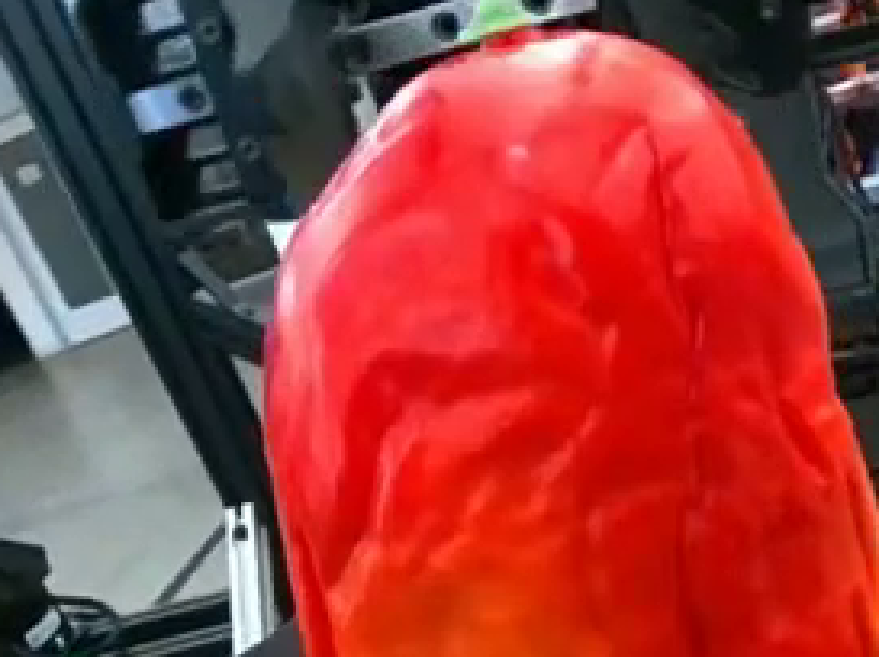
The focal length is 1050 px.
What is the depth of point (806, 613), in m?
0.08
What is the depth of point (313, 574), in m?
0.08
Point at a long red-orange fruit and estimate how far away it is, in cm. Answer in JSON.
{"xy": [577, 497], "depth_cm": 7.2}
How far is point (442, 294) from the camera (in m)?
0.07
